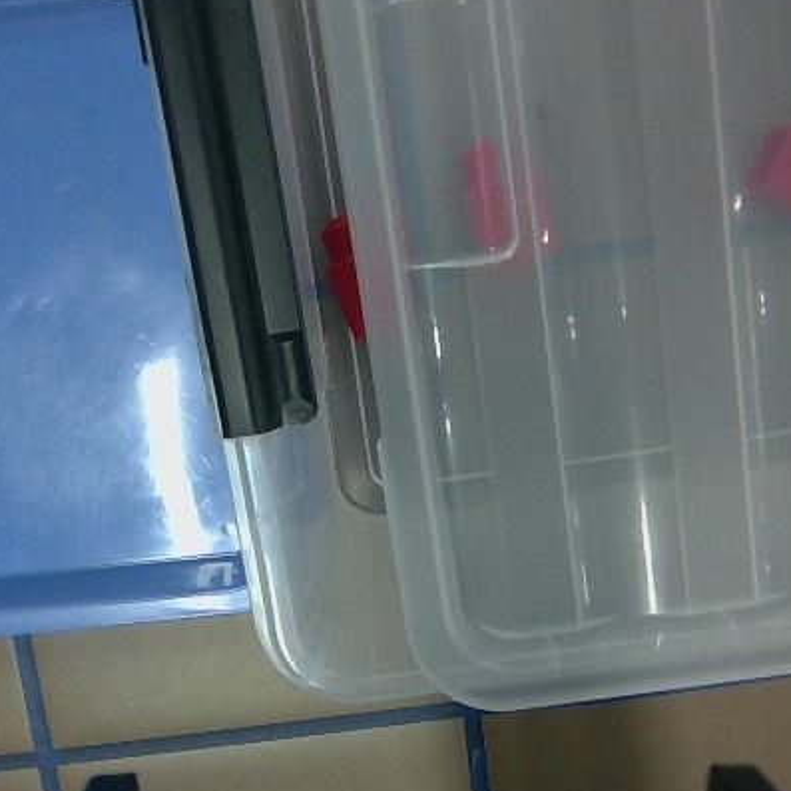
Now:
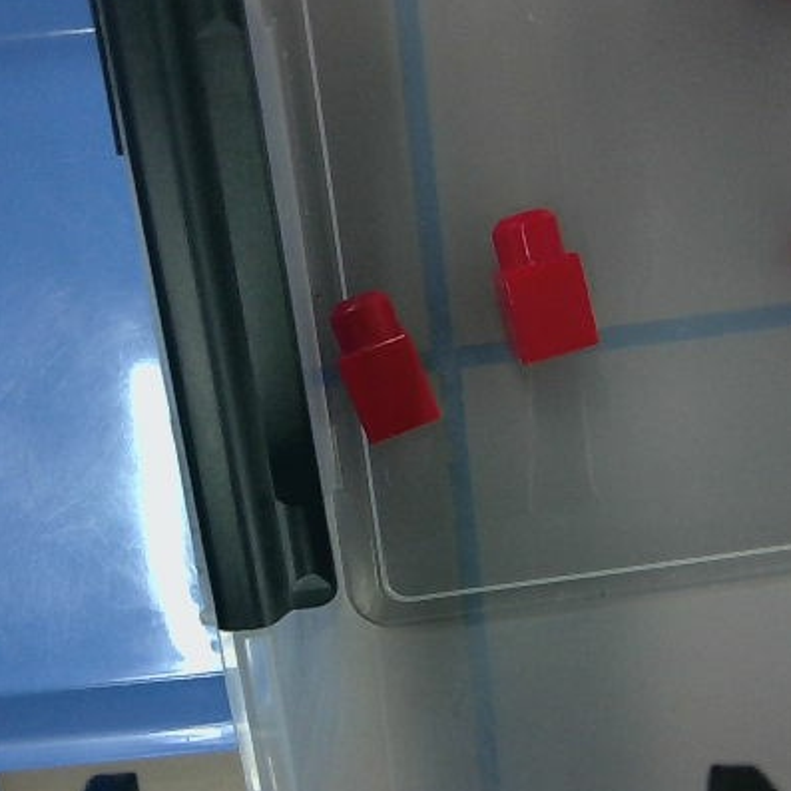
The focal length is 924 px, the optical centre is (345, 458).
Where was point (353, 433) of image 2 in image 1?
[343, 339]
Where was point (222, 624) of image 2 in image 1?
[225, 434]
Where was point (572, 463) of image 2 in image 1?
[532, 366]
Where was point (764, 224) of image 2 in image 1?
[694, 156]
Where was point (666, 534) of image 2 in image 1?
[614, 429]
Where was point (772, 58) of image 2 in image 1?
[698, 13]
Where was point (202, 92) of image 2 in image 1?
[211, 9]
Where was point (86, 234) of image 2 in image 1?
[114, 166]
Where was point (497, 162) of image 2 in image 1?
[463, 103]
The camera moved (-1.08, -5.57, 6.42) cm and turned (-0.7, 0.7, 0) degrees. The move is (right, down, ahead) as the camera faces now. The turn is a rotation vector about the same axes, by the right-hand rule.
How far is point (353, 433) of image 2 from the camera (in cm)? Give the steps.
In image 1: (343, 339)
Lens distortion: small
Corrected for the turn = (343, 339) rotated by (0.7, -0.7, 0) degrees = (332, 327)
Disparity in y = 327 - 433 = -106 px
Pixels from centre = 327 - 458 = -131 px
Depth = (focal length × move down - pixels from centre × move ahead) / disparity = (924 × (-5.57) - (-131) × 6.42) / (-106) = (-5146.68 - (-841.02)) / (-106) = -4305.66 / (-106) = 40.6 cm
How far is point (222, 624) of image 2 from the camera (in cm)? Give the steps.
In image 1: (225, 434)
Lens distortion: small
Corrected for the turn = (225, 434) rotated by (0.7, -0.7, 0) degrees = (213, 423)
Disparity in y = 423 - 624 = -201 px
Pixels from centre = 423 - 458 = -35 px
Depth = (focal length × move down - pixels from centre × move ahead) / disparity = (924 × (-5.57) - (-35) × 6.42) / (-201) = (-5146.68 - (-224.7)) / (-201) = -4921.98 / (-201) = 24.5 cm
